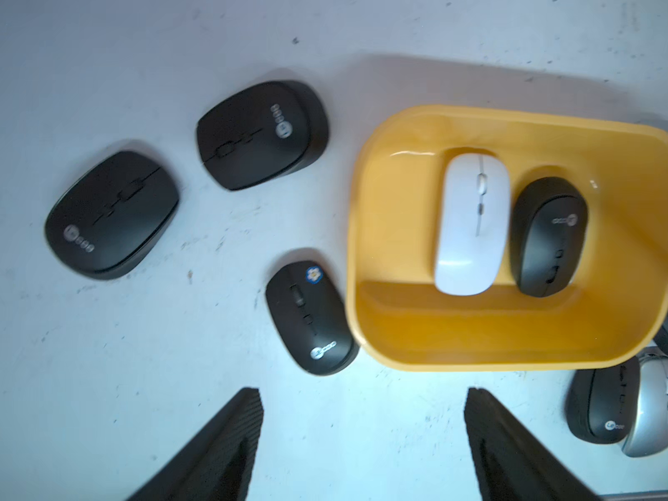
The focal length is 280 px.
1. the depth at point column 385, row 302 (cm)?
Around 24.9 centimeters.
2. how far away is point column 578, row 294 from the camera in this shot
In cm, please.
Around 24.6 centimeters.
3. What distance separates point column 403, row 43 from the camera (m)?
Around 0.214 meters.
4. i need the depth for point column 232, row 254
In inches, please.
Around 9.6 inches.
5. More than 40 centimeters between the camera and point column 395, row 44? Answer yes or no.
No.
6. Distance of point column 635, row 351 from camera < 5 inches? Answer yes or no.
No.
